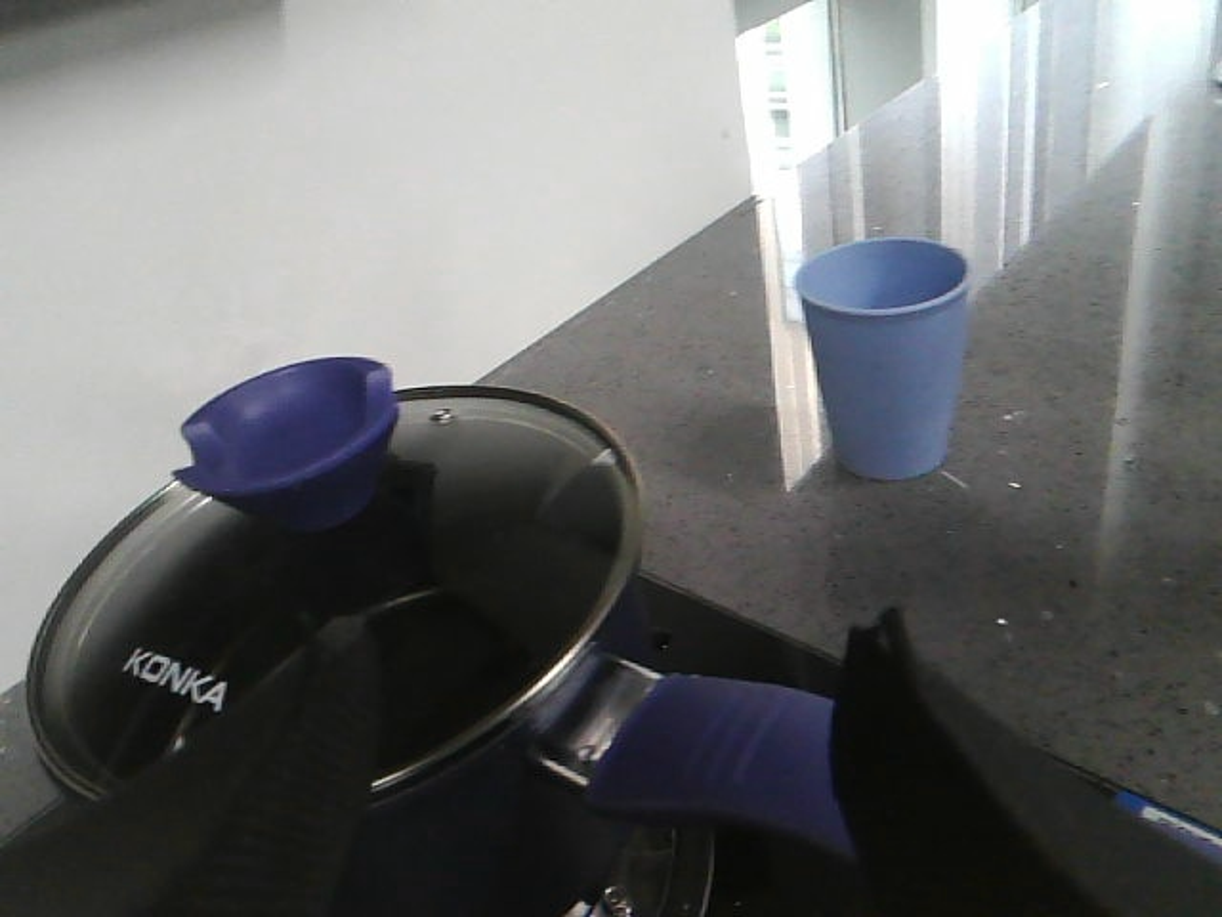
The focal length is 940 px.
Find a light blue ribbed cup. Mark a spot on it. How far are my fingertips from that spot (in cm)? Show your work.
Where the fingertips would meet: at (609, 688), depth ≈ 11.6 cm
Light blue ribbed cup: at (892, 386), depth ≈ 44.8 cm
Ahead = object depth - fingertip depth = 44.8 - 11.6 = 33.2 cm
Right of the fingertips ≈ 13.4 cm
Down from the fingertips ≈ -4.9 cm
Straight-line distance = sqrt(ahead^2 + right^2 + down^2) = sqrt(33.2^2 + 13.4^2 + (-4.9)^2) = 36.1 cm
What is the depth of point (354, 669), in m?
0.099
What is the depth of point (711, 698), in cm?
20.0
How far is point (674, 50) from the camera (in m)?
0.730
